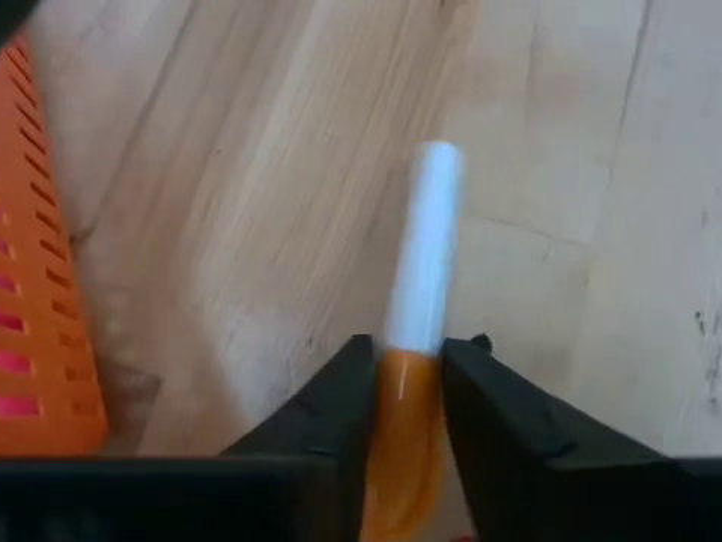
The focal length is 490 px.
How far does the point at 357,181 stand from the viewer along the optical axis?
11.6 centimetres

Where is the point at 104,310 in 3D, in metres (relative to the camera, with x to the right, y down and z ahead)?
(-0.059, 0.009, 0.112)

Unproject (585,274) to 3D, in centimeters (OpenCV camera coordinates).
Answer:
(5.1, 0.1, 10.9)

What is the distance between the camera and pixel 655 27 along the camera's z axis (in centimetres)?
12.2

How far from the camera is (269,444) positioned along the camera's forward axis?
0.06m

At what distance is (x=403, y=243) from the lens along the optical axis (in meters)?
0.11

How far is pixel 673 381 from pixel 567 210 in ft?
0.14

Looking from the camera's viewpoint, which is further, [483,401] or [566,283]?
[566,283]

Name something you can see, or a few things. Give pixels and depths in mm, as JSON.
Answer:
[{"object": "orange-and-white marker", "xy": [423, 243], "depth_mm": 105}]

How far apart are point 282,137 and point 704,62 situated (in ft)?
0.35

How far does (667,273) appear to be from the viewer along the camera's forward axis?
0.11 metres

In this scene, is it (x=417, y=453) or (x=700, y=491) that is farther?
(x=417, y=453)

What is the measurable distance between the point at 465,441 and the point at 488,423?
1.3cm

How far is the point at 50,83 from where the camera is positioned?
0.411 ft

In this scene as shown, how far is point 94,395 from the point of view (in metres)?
0.10

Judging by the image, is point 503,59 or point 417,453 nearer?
point 417,453

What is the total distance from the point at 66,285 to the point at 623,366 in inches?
4.62

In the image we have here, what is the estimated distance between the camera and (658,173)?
0.373ft
